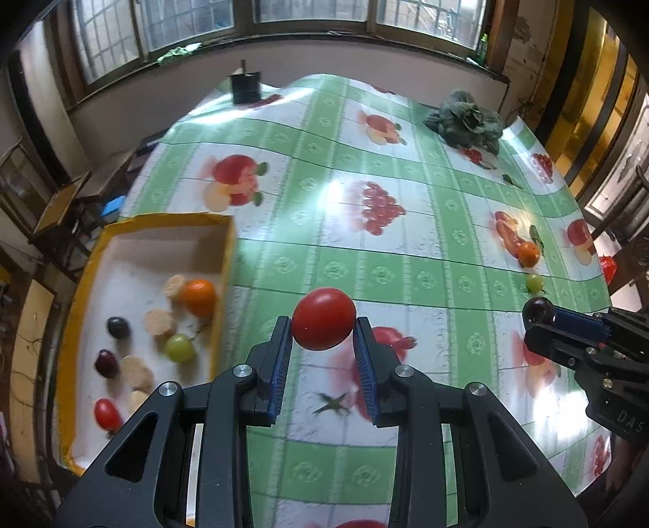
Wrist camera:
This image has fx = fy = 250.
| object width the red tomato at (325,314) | 3 cm. |
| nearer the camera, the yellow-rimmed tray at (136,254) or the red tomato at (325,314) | The red tomato. |
